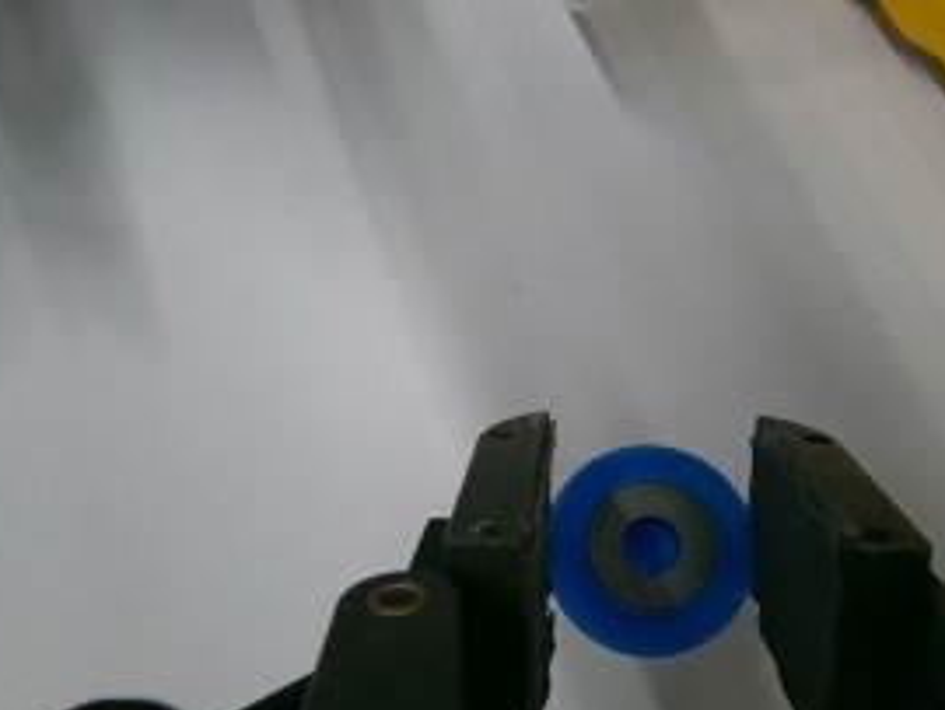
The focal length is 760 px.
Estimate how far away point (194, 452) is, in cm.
15.6
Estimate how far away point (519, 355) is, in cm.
16.2
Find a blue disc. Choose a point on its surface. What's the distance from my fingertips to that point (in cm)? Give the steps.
Where the fingertips would meet: at (636, 463), depth ≈ 11.2 cm
Blue disc: at (652, 536), depth ≈ 8.8 cm
Forward = object depth − fingertip depth = 8.8 − 11.2 = -2.4 cm
Right of the fingertips ≈ 0.0 cm
Down from the fingertips ≈ 0.7 cm
Straight-line distance = √(forward² + right² + down²) = √((-2.4)² + 0.0² + 0.7²) = 2.5 cm
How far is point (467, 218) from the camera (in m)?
0.174
